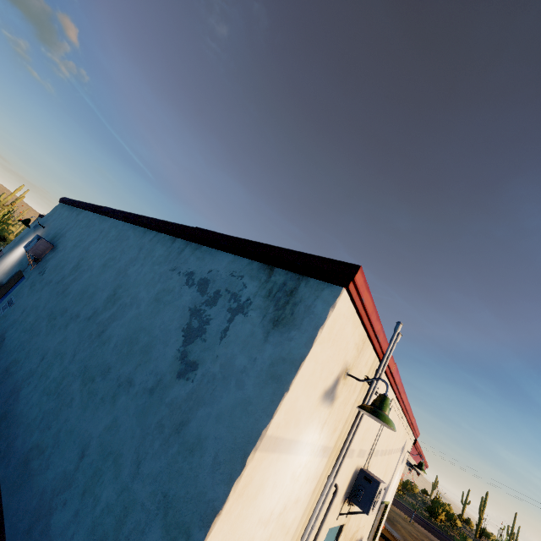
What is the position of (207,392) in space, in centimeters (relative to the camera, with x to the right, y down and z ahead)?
(-66, 128, 284)

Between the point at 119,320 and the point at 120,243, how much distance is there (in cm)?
248

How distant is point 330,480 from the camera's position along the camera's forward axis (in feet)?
11.8

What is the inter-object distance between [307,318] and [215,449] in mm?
1476

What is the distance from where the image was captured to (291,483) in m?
2.99

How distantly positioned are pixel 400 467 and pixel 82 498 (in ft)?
32.8

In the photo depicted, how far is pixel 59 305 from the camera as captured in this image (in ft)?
18.6

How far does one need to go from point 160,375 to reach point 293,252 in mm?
2215

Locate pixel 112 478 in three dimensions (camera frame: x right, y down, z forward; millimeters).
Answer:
(-1611, 2118, 2750)

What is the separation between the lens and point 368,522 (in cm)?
722

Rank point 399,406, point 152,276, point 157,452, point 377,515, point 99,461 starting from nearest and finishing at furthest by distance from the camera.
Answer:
point 157,452
point 99,461
point 152,276
point 399,406
point 377,515

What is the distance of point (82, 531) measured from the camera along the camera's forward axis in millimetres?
2564

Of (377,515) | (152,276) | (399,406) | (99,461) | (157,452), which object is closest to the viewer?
(157,452)

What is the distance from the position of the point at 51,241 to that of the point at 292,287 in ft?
30.5

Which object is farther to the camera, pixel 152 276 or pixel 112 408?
pixel 152 276

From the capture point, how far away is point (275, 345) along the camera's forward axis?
2.81m

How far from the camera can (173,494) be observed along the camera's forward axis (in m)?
2.39

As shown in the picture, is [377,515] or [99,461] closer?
[99,461]

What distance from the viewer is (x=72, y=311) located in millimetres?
5258

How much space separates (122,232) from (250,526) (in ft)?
20.0

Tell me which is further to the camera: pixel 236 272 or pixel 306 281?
pixel 236 272

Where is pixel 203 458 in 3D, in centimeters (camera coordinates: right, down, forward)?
(-61, 171, 246)

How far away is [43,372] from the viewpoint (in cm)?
445
